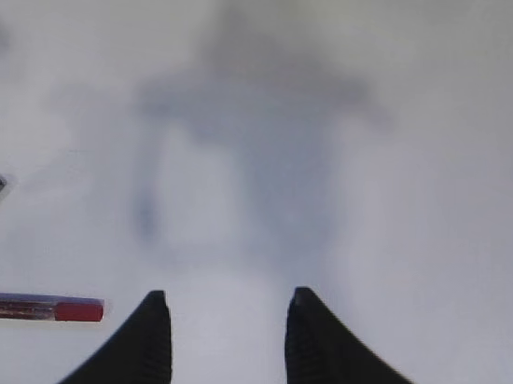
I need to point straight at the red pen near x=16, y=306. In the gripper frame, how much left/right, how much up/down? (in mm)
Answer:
Left: 153 millimetres, down: 136 millimetres.
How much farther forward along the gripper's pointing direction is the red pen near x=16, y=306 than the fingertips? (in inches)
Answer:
7.3 inches.
